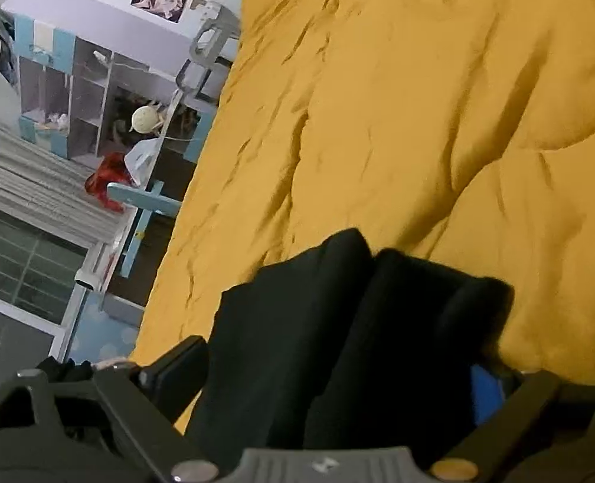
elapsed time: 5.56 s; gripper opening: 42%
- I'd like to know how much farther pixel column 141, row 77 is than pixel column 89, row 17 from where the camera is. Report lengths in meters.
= 0.35
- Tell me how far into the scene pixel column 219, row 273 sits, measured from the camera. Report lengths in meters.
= 0.55
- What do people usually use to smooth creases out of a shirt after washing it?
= A clothes iron
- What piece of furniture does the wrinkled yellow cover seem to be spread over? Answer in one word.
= Bed
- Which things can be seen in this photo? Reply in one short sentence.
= A black cloth item, a yellow bedcover, a gripper, shelves, a window and a curtain are in view.
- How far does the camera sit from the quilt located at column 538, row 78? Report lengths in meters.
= 0.13
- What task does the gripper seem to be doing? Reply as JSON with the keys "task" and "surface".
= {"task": "handling or folding a dark piece of fabric", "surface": "bed"}
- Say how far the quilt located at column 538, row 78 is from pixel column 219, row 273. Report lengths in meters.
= 0.47
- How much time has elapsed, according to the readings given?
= 5.56 s
